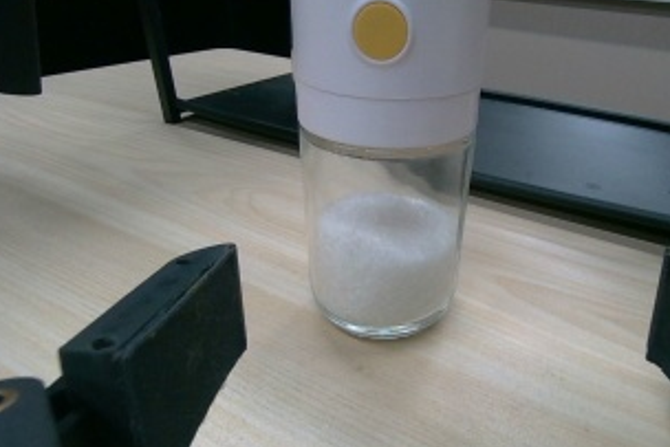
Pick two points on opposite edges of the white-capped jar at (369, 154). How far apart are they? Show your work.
Actual size ≈ 5.4 cm
Opposite edges: (303, 154), (470, 154)
Size in pixels = 470 − 303 = 167 px
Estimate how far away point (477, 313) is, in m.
0.205
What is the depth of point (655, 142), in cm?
37.8
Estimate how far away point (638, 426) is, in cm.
15.9
